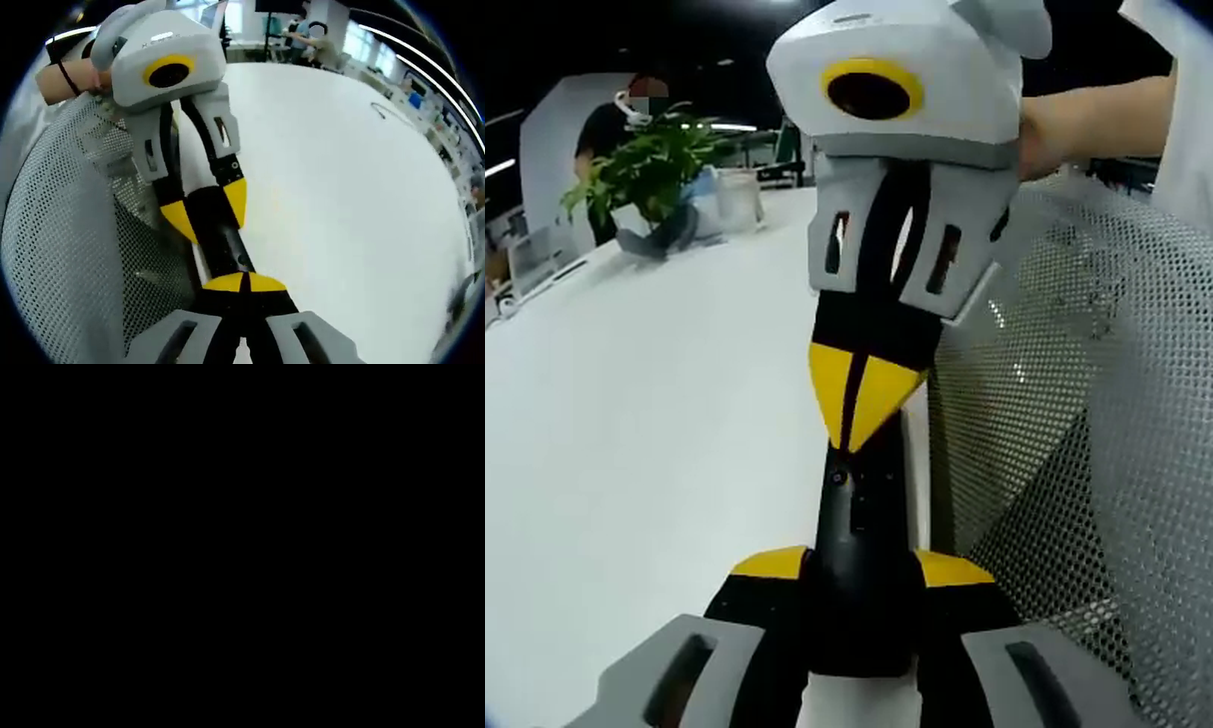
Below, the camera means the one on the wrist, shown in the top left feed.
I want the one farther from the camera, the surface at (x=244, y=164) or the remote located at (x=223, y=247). The surface at (x=244, y=164)
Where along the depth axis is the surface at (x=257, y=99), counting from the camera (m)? 0.305 metres
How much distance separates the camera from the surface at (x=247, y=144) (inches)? 8.7 inches
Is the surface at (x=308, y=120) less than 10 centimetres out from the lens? Nope
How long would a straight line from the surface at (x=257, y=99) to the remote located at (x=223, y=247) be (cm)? 31.1 centimetres
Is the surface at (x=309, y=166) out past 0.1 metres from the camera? Yep
